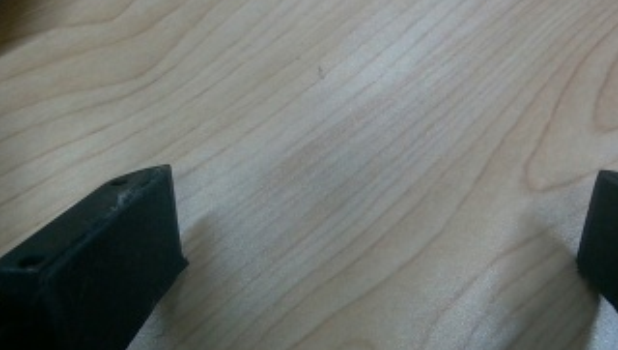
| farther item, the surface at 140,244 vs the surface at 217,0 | the surface at 217,0 |
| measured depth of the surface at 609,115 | 10.7 centimetres |
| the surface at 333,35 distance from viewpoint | 12.4 centimetres |
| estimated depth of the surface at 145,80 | 12.2 centimetres |
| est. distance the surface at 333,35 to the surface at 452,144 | 4.8 centimetres |
